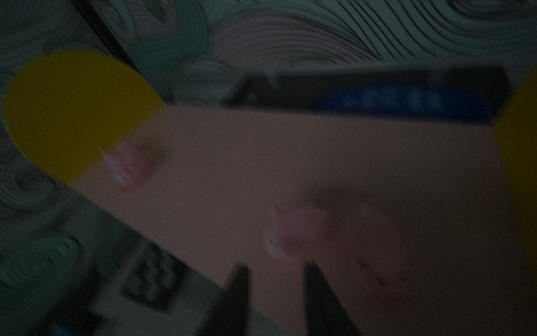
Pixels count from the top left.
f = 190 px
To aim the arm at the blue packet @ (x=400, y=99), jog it 17.7 cm to the right and 4.7 cm up.
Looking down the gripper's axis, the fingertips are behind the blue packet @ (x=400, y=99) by 21.3 cm.
